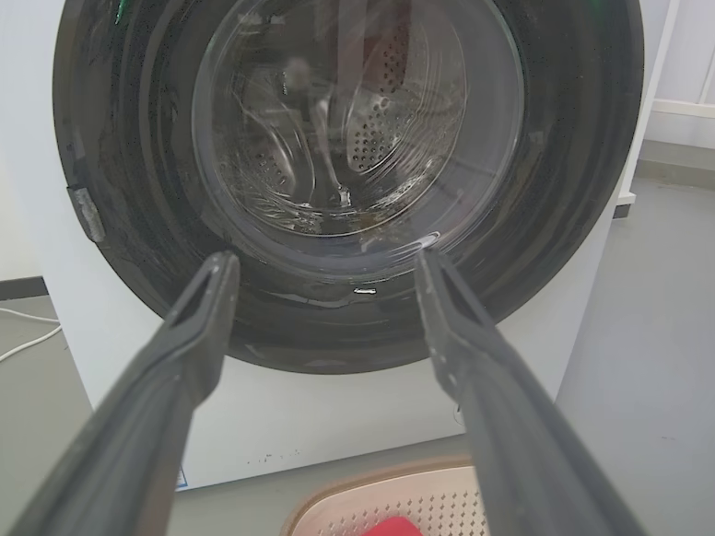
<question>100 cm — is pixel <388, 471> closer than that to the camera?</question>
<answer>Yes.</answer>
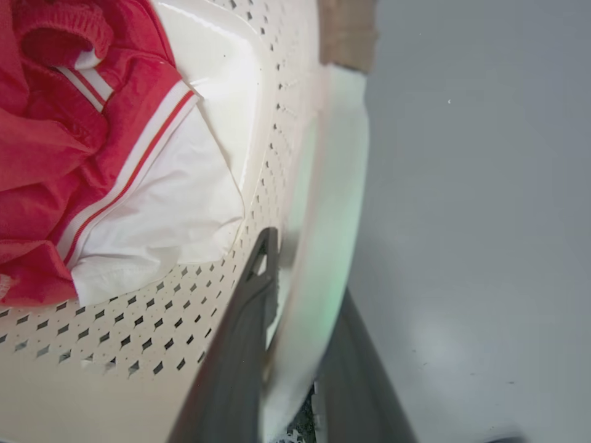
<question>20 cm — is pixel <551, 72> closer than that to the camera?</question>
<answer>No.</answer>
